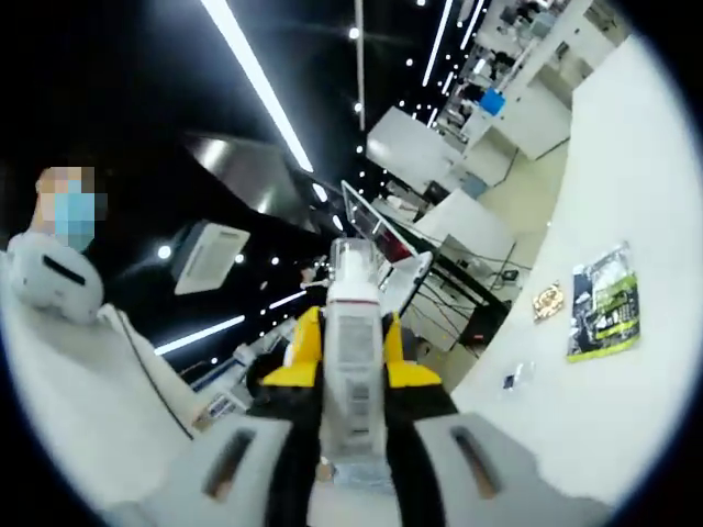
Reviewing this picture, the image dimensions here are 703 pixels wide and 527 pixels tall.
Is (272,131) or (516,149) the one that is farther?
(516,149)

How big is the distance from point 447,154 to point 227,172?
389.3cm

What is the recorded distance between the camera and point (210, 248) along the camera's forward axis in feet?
7.220

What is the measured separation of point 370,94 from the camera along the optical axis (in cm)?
334.4

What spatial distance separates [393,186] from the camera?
5.096 m

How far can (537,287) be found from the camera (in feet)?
1.032

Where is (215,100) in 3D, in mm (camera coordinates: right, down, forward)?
(-1245, -1460, 1426)

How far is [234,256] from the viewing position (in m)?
2.745

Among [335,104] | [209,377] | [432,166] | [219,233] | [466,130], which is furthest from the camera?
[209,377]

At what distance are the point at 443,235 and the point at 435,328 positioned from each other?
0.767 meters

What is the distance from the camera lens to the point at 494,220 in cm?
168.4

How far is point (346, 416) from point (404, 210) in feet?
17.251

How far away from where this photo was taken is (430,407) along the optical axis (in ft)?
0.220

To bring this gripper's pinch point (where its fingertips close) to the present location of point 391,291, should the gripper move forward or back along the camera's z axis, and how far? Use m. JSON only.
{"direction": "forward", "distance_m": 0.495}

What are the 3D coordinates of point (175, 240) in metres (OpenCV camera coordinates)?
(-2.065, -0.233, 2.084)

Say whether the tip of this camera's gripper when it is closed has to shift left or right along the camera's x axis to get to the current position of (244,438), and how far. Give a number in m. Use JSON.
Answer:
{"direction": "left", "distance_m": 0.042}

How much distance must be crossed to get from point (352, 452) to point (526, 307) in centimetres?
38.9

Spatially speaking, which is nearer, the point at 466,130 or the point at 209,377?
the point at 466,130

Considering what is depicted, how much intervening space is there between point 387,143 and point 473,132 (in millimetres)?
1904

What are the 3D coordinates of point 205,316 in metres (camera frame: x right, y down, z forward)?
(-2.751, 1.045, 3.587)

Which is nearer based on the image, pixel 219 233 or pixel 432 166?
pixel 219 233

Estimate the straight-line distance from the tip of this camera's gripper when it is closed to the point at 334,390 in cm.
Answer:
4.2

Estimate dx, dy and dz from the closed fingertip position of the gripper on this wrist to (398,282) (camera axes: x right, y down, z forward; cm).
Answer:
(10.9, 0.2, 47.5)

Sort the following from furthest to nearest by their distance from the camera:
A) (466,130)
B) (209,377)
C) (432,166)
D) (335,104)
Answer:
1. (209,377)
2. (432,166)
3. (335,104)
4. (466,130)

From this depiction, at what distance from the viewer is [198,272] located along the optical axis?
2.228 m

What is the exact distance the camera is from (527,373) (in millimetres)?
224

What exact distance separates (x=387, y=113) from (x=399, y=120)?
30.1 centimetres
